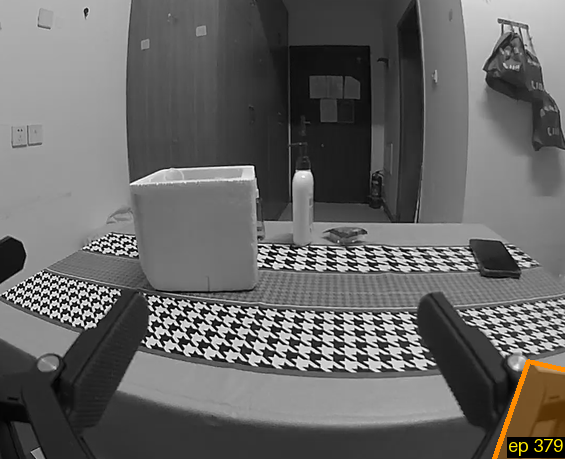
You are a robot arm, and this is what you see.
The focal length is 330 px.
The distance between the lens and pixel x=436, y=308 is 100 mm.
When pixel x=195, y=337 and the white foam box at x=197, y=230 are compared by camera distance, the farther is the white foam box at x=197, y=230.
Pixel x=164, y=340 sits 345 mm from the camera.
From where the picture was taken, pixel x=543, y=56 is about 1096 mm away.
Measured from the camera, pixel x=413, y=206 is 2952 mm away.
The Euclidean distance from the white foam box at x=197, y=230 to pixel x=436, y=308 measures 372 mm.
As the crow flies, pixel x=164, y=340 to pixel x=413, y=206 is 2978 mm.
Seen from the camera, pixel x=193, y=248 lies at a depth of 438 mm.
